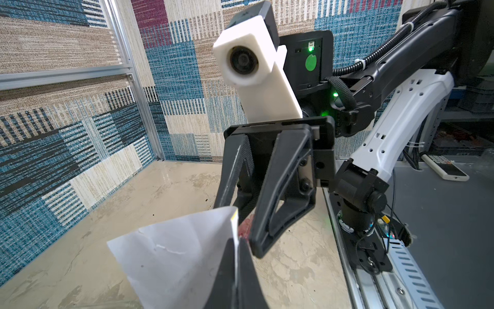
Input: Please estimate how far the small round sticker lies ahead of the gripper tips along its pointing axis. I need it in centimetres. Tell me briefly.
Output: Close to 15.7 cm.
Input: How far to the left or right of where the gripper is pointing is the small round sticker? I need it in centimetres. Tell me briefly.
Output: Should be 8.3 cm to the right.
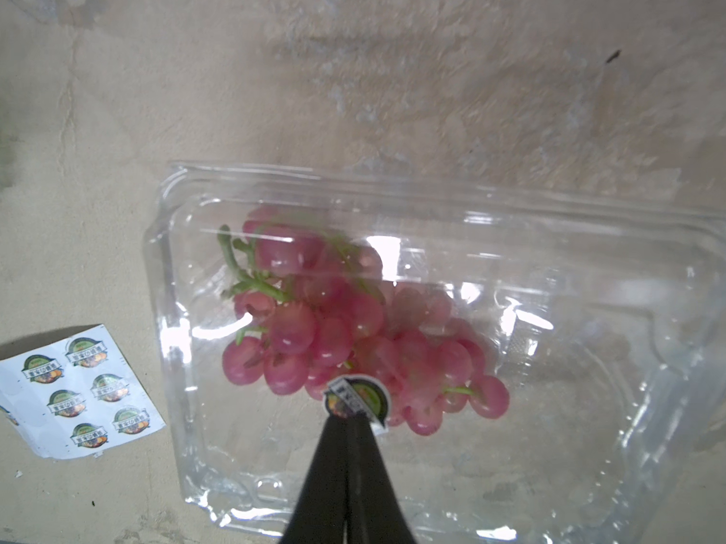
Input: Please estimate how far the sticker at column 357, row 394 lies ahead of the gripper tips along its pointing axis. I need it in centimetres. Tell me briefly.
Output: Close to 0.8 cm.
